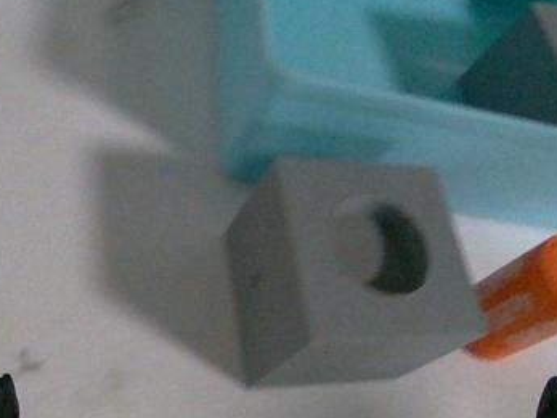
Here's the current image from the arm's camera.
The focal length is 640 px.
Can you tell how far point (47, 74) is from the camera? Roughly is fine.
~37 cm
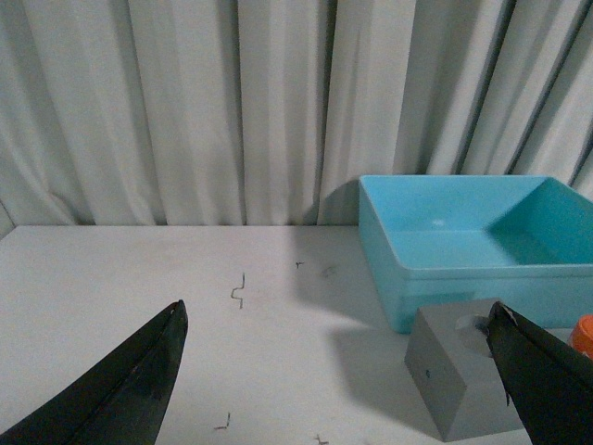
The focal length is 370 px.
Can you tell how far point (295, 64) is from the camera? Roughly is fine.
~48 cm
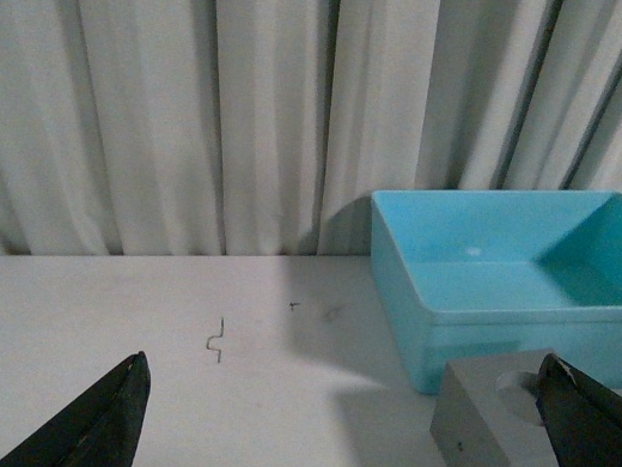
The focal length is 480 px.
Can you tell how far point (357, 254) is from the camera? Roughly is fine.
~64 cm
